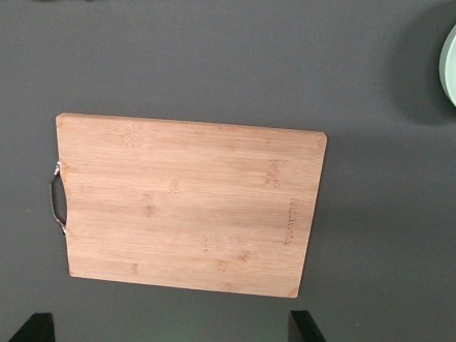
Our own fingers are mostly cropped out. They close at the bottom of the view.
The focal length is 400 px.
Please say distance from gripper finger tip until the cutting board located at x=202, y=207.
roughly 359 millimeters
